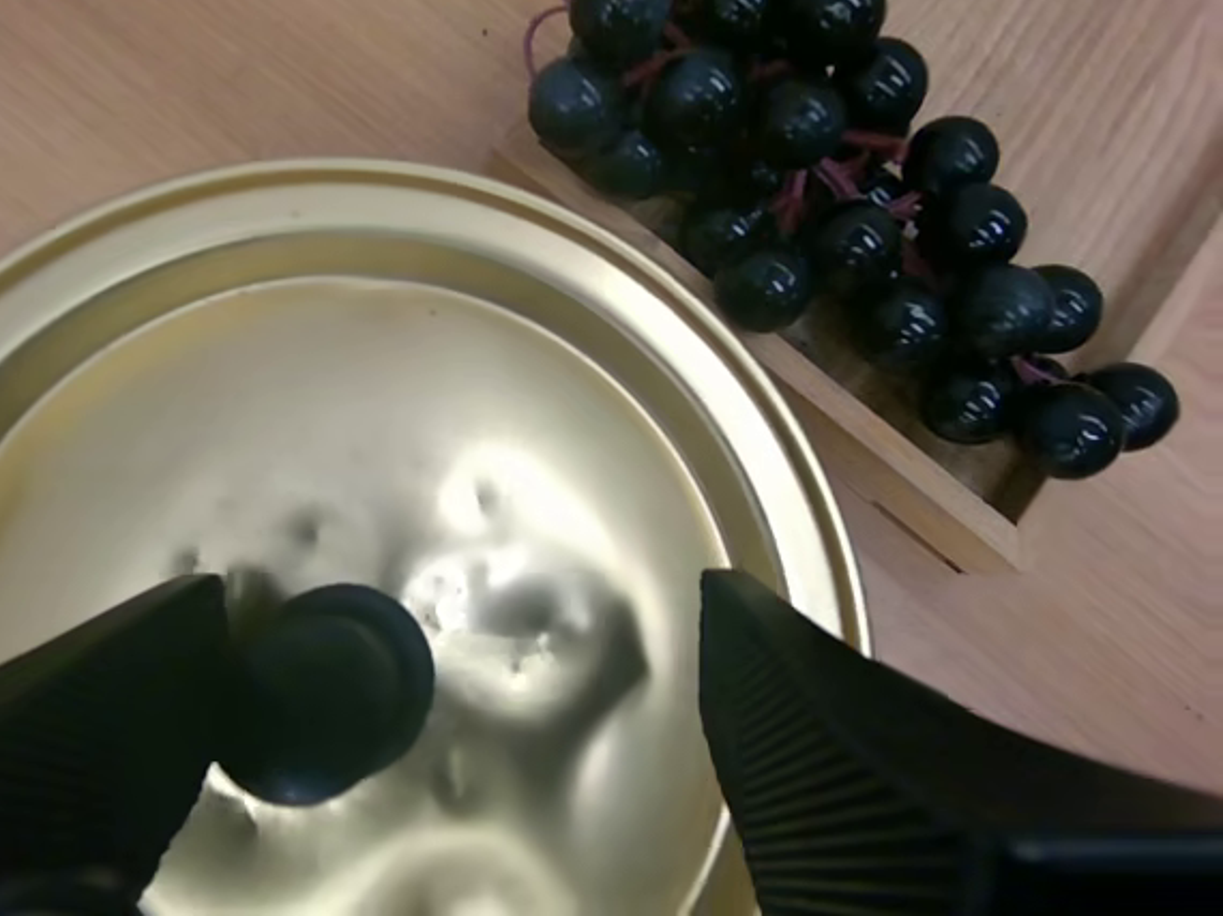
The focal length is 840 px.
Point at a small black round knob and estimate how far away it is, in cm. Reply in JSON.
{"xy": [327, 691], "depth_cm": 11.4}
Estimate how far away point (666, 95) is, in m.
0.175
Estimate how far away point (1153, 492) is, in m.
0.226
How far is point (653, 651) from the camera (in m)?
0.135
